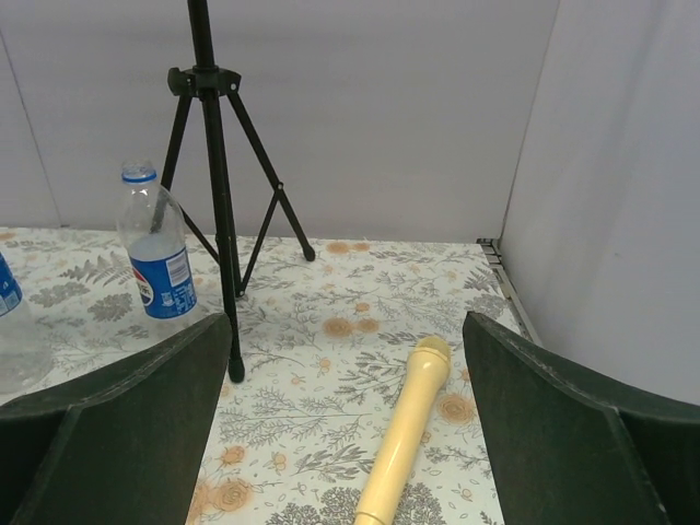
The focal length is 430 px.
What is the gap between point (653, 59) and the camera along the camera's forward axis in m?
0.407

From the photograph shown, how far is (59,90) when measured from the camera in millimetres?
646

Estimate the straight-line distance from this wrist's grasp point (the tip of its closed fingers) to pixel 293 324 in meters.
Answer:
0.431

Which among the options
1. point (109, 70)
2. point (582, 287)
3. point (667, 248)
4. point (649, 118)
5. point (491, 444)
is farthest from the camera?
point (109, 70)

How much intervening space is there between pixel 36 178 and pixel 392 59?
2.035ft

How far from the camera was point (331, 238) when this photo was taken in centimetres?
78.7

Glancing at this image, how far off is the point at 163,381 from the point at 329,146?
2.096 feet

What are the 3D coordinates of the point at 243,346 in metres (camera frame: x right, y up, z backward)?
(-0.132, -0.098, -0.532)

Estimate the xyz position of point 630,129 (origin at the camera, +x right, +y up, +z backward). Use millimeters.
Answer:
(287, 141, -435)

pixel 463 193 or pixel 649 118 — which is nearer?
pixel 649 118

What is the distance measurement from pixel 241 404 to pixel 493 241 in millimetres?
538

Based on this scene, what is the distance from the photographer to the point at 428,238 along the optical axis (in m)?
0.786

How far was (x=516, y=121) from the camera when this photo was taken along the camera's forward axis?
674mm

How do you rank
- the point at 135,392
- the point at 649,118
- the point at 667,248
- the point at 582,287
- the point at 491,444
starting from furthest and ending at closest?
the point at 582,287, the point at 649,118, the point at 667,248, the point at 491,444, the point at 135,392

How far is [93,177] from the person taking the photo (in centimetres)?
72.0

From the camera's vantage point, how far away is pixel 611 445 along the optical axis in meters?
0.065

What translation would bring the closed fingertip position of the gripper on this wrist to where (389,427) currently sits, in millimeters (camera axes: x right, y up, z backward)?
(39, -134, -262)

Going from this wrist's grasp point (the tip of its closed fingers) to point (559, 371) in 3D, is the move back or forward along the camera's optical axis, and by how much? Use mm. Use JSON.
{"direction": "back", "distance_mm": 57}

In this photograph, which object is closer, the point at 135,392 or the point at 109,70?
the point at 135,392

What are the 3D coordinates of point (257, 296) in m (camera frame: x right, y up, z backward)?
(-0.133, -0.042, -0.615)

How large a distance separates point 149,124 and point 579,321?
2.232 feet

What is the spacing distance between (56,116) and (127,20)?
7.77 inches

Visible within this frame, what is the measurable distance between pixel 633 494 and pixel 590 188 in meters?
0.519

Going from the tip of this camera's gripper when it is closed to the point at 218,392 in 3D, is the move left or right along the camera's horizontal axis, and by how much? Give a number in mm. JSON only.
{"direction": "left", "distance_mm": 41}

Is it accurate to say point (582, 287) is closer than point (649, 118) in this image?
No

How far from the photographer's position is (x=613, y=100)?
0.464 meters

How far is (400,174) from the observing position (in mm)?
722
